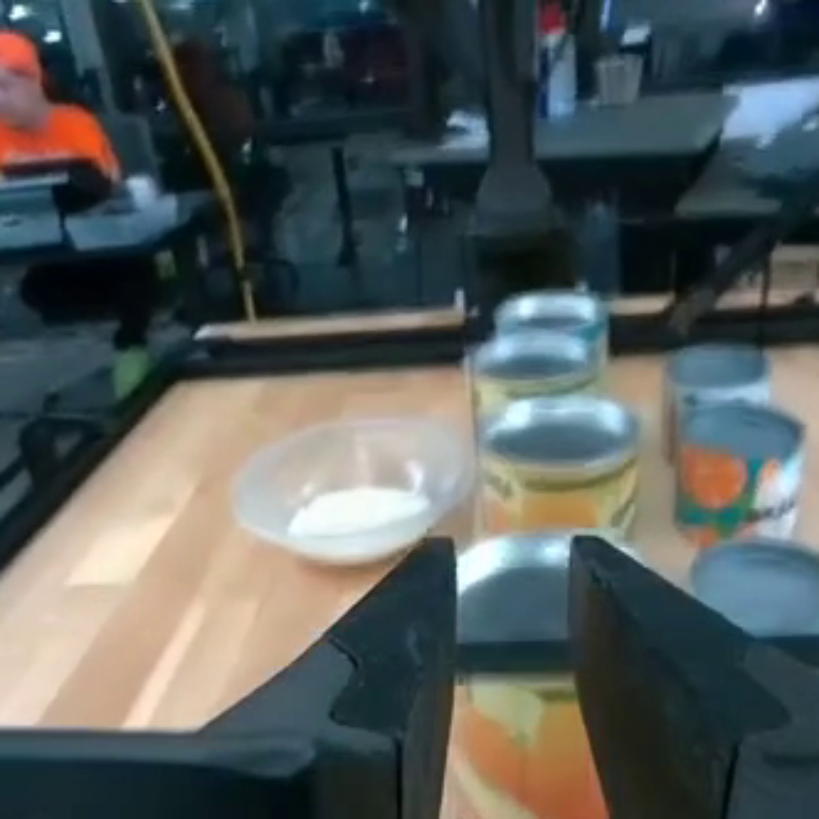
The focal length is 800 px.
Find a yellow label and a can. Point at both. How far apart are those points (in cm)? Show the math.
Yellow label: at (539, 497), depth ≈ 31.6 cm
Can: at (561, 442), depth ≈ 33.3 cm
Gap across the image ≈ 2.4 cm
Depth gap = 33.3 - 31.6 = 1.7 cm
Distance = √(gap across the image² + depth gap²) = √(2.4² + 1.7²) = 2.9 cm
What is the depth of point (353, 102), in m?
3.58
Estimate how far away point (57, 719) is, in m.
0.41
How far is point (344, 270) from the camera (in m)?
3.85
